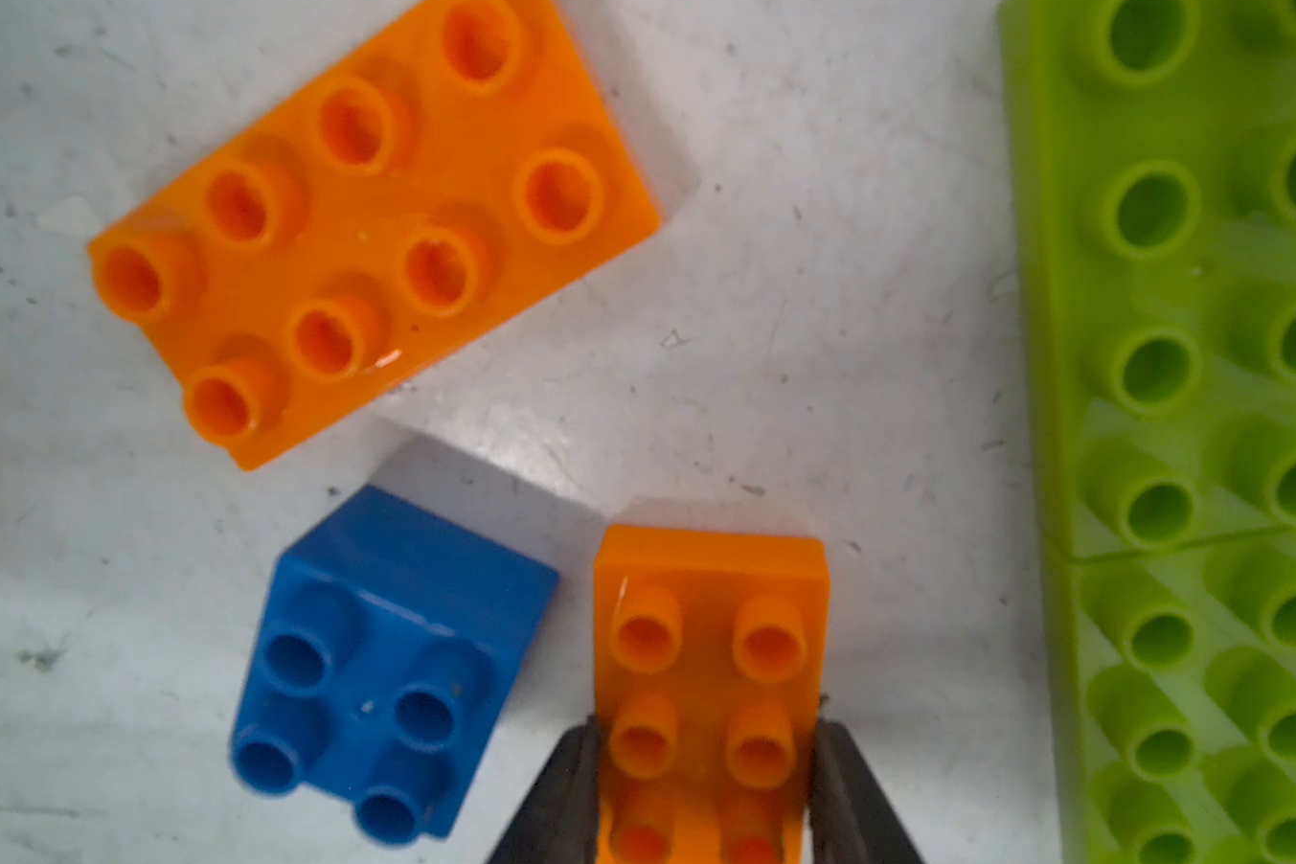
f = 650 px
Prompt: To bring the lime-green brick at x=1181, y=54 to the orange brick at x=434, y=186, should the robot move it toward the left or the right side of the image?
Response: left

Prompt: Up or down in the image: which way must the lime-green brick at x=1181, y=54 move to reach the blue brick at x=401, y=604?
Response: down

Prompt: Would a person carrying the blue brick at x=401, y=604 over to the lime-green brick at x=1181, y=54 have to move it toward the right or the left side of the photo?
Response: right

